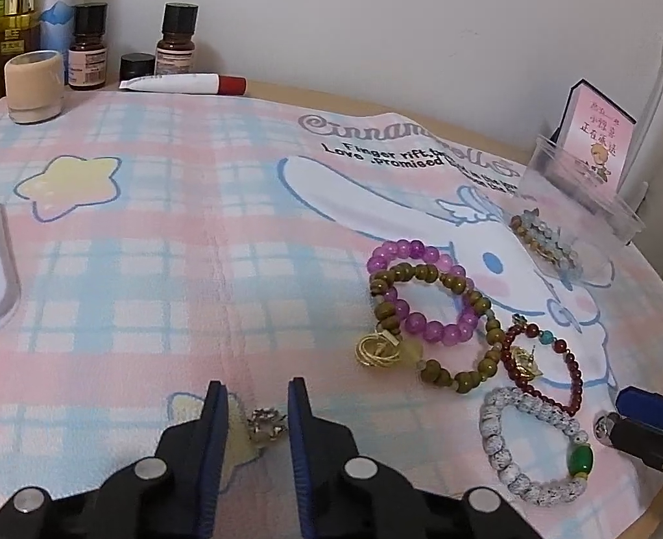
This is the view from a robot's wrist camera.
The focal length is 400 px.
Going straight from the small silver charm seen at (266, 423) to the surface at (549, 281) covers 24 cm.
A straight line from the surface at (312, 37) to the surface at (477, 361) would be 38 cm long.
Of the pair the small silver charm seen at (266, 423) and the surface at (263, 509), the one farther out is the small silver charm seen at (266, 423).
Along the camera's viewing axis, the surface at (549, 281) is 27 cm out.
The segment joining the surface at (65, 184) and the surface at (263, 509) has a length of 19 cm.
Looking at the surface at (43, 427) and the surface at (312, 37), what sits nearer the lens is the surface at (43, 427).
